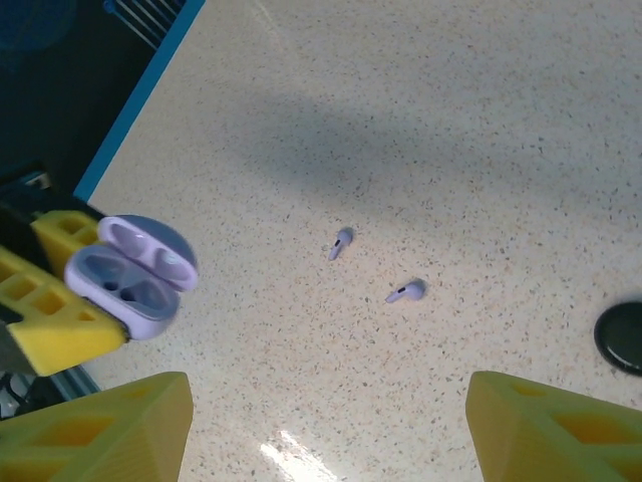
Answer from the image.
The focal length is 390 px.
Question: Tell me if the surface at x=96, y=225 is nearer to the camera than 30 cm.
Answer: yes

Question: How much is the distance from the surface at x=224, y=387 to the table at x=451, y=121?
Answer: 35.4 cm

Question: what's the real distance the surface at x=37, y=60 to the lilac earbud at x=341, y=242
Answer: 57.2 cm

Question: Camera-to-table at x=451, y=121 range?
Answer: 38.4 cm

